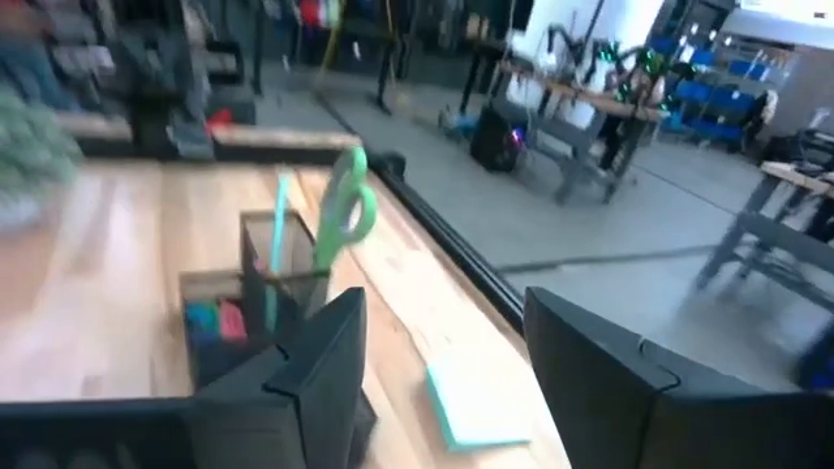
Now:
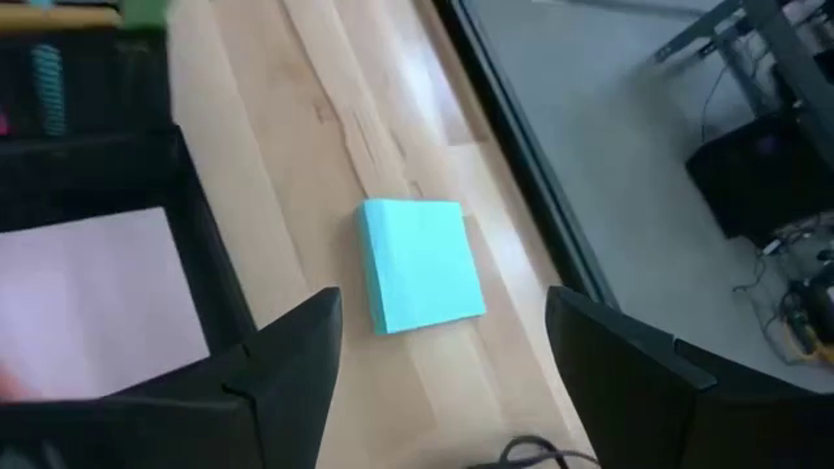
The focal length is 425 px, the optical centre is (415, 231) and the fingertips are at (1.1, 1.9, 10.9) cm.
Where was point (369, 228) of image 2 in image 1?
[434, 384]
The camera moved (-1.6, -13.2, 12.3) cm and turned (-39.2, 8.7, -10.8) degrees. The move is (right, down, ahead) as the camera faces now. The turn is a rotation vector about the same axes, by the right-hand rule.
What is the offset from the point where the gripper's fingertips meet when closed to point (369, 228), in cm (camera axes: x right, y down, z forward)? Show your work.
Match in image 1: (434, 384)
Lens distortion: small
Without the rotation = (434, 384) rotated by (39.2, -8.7, 10.8) degrees = (366, 77)
Parallax in y = 77 - 228 = -151 px
Pixels from centre = 77 - 231 = -154 px
Depth = (focal length * move down - pixels from centre * move ahead) / parallax = (425 * (-13.2) - (-154) * 12.3) / (-151) = (-5610 - (-1894.2)) / (-151) = -3715.8 / (-151) = 24.6 cm
Right of the camera = (x - centre x) * depth / focal length = (369 - 415) * 24.6 / 425 = -2.7 cm
Down from the camera = (y - centre y) * depth / focal length = (228 - 231) * 24.6 / 425 = -0.2 cm
From the fingertips = (right, down, depth) - fingertips = (-2.7, -0.2, 24.6) - (1.1, 1.9, 10.9) = (-3.8, -2.1, 13.7) cm
Between the fingers? no
